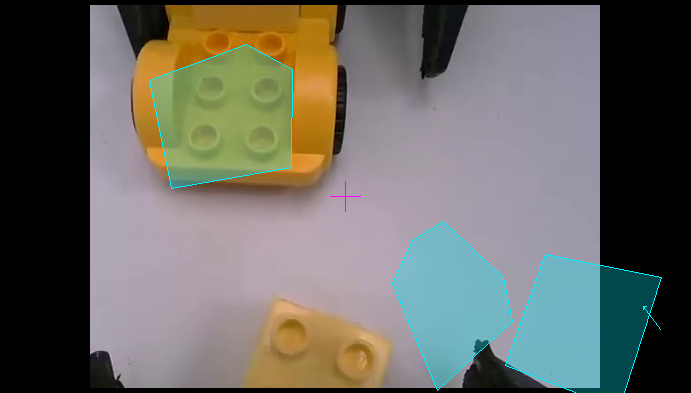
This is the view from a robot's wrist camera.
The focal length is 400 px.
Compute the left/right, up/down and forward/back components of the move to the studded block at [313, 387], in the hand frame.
Right 0.6 centimeters, down 0.2 centimeters and back 0.1 centimeters.
